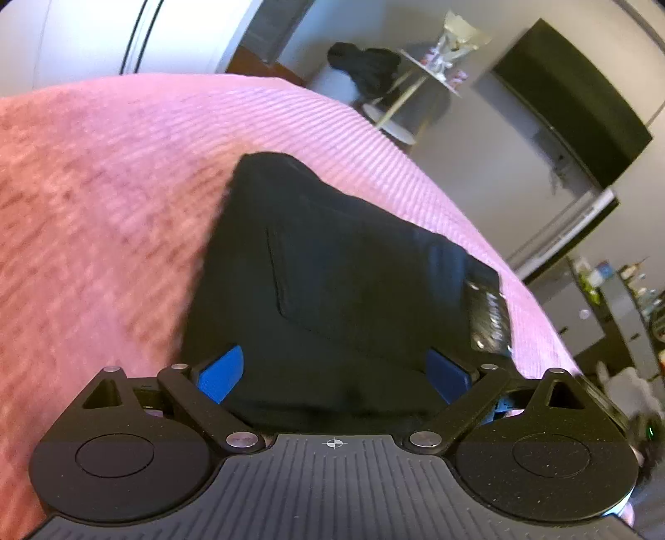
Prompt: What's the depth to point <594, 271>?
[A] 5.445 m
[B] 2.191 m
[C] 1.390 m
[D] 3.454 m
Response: C

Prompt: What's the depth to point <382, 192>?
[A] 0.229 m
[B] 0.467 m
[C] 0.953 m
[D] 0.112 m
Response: B

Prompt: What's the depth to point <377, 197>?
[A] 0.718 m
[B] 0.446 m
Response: B

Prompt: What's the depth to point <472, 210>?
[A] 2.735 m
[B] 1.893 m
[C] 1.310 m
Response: B

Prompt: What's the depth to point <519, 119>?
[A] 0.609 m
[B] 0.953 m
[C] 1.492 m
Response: C

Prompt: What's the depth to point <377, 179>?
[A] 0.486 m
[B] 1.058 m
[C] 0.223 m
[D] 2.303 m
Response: A

